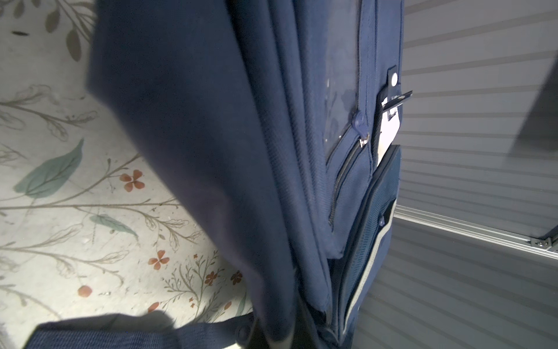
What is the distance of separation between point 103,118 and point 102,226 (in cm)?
6.2

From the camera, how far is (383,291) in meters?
0.719

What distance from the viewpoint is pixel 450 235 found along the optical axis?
710mm

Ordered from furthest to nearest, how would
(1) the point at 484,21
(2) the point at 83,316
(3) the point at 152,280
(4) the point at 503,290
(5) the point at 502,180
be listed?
(4) the point at 503,290 → (5) the point at 502,180 → (1) the point at 484,21 → (3) the point at 152,280 → (2) the point at 83,316

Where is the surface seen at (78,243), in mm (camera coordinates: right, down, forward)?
(-119, 39, 116)

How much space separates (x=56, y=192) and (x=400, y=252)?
923 mm

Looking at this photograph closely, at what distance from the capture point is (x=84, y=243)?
11.8cm

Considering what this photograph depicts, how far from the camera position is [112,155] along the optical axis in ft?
0.398

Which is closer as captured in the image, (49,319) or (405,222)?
(49,319)

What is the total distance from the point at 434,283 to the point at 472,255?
15.2 centimetres

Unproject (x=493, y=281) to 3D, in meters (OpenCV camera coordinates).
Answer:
(0.664, 0.312, 0.601)

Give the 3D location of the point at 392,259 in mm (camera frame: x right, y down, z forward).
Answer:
(443, 313, 756)

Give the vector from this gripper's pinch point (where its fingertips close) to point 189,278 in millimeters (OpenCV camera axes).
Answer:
(-79, 37, 79)

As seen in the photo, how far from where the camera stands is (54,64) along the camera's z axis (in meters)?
0.099

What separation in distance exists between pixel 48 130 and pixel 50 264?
2.73 inches

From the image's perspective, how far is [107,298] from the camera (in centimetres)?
13.1

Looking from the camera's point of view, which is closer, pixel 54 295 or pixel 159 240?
pixel 54 295

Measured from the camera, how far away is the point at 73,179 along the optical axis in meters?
0.110

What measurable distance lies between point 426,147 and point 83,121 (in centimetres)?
66.9

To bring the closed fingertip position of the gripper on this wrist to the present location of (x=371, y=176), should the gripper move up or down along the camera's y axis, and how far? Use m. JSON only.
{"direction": "up", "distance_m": 0.047}

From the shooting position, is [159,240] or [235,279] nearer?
[159,240]

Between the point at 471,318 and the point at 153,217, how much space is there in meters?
0.888

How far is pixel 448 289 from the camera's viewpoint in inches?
25.17

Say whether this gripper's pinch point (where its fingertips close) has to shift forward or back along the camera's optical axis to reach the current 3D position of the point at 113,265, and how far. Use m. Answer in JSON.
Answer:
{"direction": "forward", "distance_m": 0.035}

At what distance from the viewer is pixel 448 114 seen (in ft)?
1.433

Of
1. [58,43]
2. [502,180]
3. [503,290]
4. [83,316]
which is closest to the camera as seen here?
[58,43]

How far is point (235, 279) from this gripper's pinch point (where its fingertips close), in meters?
0.143
